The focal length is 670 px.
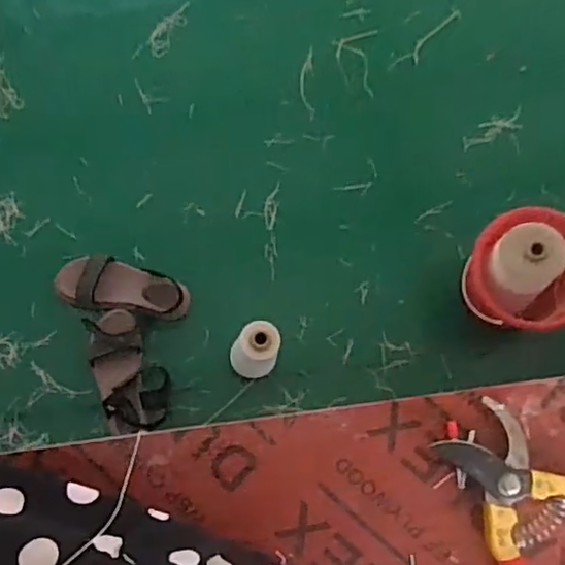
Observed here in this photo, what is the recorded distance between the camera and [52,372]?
3.722 feet

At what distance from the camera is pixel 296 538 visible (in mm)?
482

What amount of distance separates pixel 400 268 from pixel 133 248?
483 mm

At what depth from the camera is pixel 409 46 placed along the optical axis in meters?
1.35

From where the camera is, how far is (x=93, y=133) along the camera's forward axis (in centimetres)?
126.6

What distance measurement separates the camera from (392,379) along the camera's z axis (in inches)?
47.39

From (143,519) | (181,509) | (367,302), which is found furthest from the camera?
(367,302)

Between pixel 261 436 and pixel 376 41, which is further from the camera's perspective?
pixel 376 41

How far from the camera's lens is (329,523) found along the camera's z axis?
0.49 meters

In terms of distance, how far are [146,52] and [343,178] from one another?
433 millimetres

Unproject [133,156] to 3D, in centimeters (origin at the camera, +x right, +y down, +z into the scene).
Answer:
(-27.8, -22.7, 125.9)

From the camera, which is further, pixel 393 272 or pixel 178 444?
pixel 393 272

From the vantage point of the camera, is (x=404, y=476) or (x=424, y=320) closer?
(x=404, y=476)

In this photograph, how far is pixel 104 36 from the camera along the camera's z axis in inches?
51.10

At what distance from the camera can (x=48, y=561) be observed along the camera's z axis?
287mm

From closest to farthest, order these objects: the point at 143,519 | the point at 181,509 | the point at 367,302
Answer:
the point at 143,519 → the point at 181,509 → the point at 367,302

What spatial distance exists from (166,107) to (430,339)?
25.00 inches

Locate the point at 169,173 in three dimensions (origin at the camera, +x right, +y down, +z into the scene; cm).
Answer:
(-21.0, -19.2, 125.1)

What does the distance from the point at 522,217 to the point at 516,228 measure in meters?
0.07

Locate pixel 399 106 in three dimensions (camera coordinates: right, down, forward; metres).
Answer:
(0.200, -0.303, 1.317)

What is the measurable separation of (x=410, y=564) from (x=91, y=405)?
2.508ft

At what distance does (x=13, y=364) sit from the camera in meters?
1.13

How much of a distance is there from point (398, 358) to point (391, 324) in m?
0.06
